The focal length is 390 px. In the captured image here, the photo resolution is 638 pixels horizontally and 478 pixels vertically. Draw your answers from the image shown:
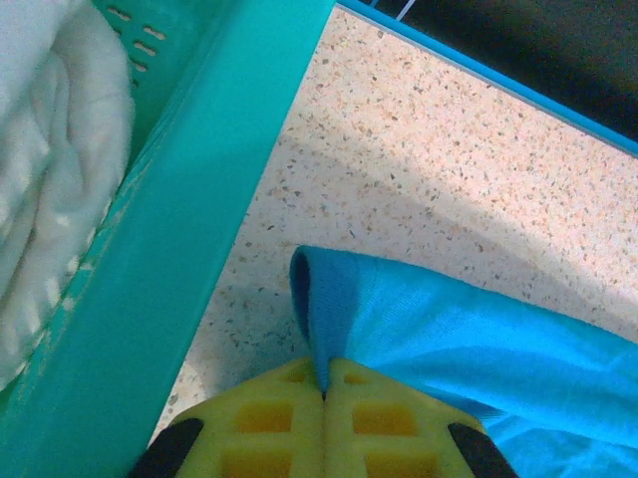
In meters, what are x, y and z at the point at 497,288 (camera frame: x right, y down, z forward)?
(0.099, 0.028, 0.214)

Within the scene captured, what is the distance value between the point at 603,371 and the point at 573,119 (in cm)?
17.7

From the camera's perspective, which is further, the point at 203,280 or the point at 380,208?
the point at 380,208

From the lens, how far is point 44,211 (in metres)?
0.11

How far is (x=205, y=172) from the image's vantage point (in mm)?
66

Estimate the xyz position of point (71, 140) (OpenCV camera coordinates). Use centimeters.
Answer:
(-7.3, -2.9, 11.4)

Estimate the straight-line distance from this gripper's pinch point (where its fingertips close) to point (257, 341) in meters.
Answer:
0.08

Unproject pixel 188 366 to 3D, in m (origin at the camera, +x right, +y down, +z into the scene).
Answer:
(-0.051, 0.051, 0.153)

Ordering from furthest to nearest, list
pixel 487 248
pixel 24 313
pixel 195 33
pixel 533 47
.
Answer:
pixel 533 47 > pixel 487 248 > pixel 195 33 > pixel 24 313

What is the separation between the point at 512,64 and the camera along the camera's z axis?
25.3cm

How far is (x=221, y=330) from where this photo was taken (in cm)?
16.0

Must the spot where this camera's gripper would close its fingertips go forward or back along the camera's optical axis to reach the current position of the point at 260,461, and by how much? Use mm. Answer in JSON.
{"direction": "back", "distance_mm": 34}

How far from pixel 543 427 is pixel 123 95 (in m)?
0.25

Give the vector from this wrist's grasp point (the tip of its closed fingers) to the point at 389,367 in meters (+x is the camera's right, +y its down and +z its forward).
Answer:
(0.028, 0.020, 0.069)

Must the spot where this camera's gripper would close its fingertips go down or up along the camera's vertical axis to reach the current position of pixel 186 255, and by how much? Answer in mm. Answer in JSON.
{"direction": "up", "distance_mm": 31}

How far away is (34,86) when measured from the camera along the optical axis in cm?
10.6

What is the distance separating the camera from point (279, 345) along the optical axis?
0.17 meters

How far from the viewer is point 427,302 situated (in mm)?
166

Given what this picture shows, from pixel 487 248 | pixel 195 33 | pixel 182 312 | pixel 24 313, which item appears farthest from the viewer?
pixel 487 248

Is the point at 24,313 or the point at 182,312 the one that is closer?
the point at 182,312

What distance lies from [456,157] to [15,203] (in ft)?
0.66

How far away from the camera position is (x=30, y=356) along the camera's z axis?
11.4cm

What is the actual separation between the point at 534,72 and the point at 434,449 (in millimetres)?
277

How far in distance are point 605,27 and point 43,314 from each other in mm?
300

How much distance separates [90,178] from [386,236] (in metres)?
0.13

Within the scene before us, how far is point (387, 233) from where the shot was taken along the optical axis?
0.641 feet

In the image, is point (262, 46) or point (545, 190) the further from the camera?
point (545, 190)
